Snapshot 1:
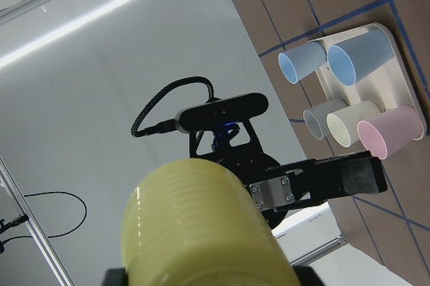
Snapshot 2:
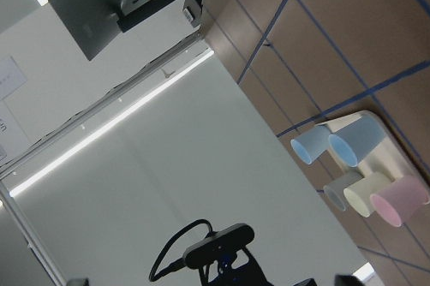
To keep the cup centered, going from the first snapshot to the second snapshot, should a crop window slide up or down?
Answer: Down
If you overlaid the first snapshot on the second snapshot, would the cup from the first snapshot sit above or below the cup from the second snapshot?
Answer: Above
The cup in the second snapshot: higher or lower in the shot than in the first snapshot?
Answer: Lower
